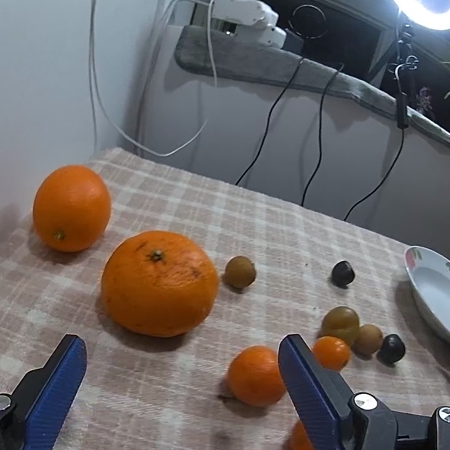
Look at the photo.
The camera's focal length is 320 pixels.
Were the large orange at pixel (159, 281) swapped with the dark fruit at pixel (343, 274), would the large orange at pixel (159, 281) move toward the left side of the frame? no
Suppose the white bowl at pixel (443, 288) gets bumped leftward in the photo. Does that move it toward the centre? yes
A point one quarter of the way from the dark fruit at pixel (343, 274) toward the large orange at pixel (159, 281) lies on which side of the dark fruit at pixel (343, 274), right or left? left
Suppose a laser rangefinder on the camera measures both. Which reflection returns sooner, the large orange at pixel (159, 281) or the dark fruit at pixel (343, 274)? the large orange
